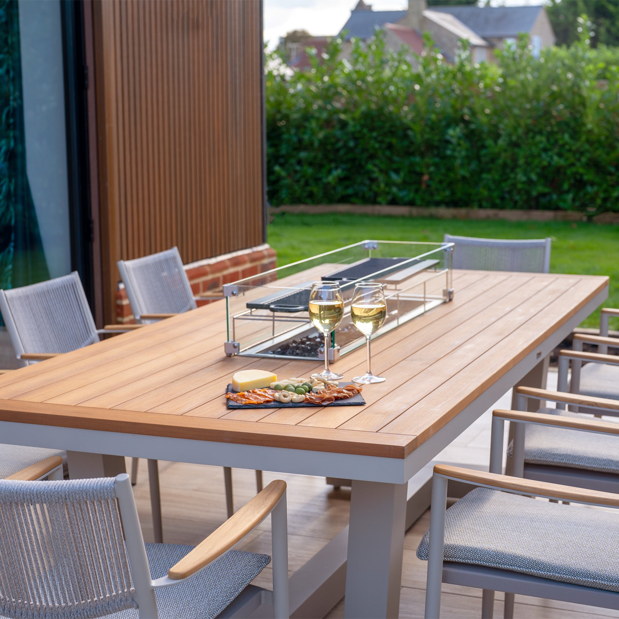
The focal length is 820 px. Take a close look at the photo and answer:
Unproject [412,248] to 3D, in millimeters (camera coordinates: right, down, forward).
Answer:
(401, -236, 3205)

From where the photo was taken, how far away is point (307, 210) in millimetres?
11438

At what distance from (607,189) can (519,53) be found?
1990mm

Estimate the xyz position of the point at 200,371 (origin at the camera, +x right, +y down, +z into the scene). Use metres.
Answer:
(-0.29, 0.16, 2.17)

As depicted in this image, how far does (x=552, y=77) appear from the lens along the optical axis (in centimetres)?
979

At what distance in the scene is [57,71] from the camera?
4.19m

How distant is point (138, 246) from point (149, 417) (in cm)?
293

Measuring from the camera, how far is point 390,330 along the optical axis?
2656 mm

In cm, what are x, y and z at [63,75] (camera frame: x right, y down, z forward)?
(-126, -120, 421)

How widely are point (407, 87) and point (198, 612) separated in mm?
9885

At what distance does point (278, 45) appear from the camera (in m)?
12.0

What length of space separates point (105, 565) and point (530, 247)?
11.1ft

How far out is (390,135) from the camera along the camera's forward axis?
35.4 feet

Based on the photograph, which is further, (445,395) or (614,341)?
(614,341)

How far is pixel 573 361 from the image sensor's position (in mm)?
2889

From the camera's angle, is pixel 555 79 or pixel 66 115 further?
pixel 555 79

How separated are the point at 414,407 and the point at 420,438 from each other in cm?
19

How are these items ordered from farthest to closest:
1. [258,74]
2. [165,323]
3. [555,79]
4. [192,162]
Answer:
[555,79] > [258,74] > [192,162] > [165,323]

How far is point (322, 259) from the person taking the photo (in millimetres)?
2900

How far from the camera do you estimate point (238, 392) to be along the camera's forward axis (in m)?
1.93

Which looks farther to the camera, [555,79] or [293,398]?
[555,79]

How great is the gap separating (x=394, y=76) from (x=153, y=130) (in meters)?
6.84

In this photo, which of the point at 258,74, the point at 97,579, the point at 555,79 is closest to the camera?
the point at 97,579
